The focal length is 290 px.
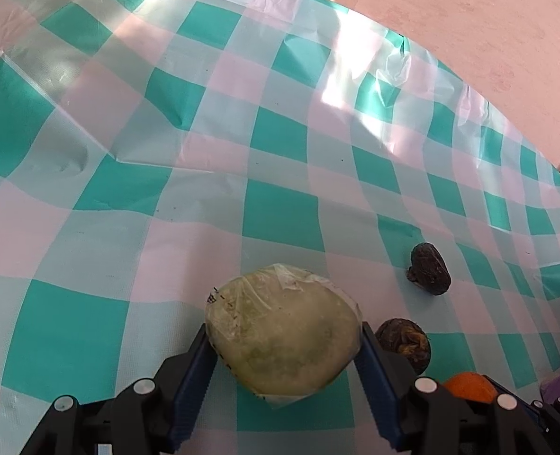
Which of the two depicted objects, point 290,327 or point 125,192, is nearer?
point 290,327

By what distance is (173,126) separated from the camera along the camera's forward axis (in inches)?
9.16

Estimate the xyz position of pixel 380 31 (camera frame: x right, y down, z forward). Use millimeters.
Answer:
(124, -254, 296)

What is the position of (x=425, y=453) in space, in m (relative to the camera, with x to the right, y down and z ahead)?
(0.033, 0.050, 0.045)

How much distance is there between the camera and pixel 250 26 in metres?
0.27

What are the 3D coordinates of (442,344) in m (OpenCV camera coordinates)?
(0.112, 0.078, 0.166)

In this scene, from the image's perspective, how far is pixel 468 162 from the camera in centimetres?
36.8

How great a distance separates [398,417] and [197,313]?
0.10 m

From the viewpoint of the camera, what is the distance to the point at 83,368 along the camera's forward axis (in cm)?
9.2

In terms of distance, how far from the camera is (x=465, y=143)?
0.37 meters

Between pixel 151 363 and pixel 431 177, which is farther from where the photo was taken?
pixel 431 177

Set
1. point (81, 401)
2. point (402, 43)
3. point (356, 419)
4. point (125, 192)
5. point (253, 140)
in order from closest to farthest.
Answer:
point (81, 401)
point (356, 419)
point (125, 192)
point (253, 140)
point (402, 43)

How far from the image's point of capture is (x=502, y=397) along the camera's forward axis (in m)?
0.06

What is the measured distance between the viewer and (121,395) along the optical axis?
65mm

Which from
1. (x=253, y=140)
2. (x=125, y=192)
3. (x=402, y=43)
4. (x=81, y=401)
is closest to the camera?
(x=81, y=401)

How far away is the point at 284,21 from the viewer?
0.921 feet

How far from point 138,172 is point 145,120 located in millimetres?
49

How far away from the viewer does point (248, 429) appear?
9.9cm

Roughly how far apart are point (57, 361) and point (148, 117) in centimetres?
18.7

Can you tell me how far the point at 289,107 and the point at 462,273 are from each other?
243 mm

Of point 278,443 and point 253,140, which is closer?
point 278,443

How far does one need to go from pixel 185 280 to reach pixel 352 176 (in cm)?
20.4

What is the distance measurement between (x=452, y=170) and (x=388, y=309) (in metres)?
0.29
